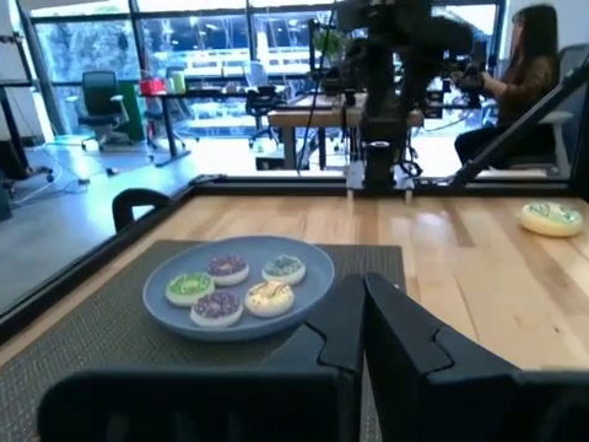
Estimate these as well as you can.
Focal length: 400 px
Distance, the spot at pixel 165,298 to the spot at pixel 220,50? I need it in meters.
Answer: approximately 3.953 meters
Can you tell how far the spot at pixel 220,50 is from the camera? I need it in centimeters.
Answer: approximately 392.7 centimeters
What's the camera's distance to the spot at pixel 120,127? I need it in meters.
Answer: approximately 4.466 meters
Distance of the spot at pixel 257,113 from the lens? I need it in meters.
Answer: approximately 3.530 meters
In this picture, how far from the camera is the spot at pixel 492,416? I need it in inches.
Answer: approximately 1.5 inches
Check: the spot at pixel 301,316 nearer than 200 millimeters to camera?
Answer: no
